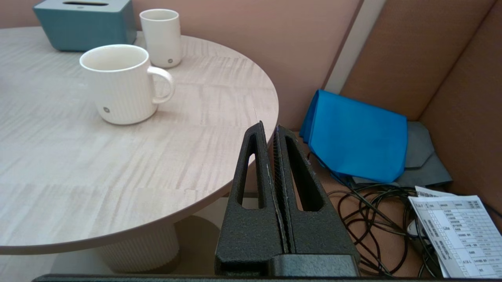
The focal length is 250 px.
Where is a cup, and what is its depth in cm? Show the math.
Pixel: (126, 109)
Edges: (118, 44), (142, 120)
Size in pixels = √((142 - 118)² + (120 - 44)²) = 80 px
Actual size ≈ 12.1 cm
Distance = focal length · actual size / size in pixels = 250 · 12.1 / 80 = 37.8 cm
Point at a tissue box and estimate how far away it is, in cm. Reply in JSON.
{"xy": [86, 24], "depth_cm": 51.8}
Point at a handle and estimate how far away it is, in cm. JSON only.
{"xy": [154, 71], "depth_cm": 36.3}
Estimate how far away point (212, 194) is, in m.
0.305
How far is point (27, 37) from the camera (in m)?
0.595
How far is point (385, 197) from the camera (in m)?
0.642
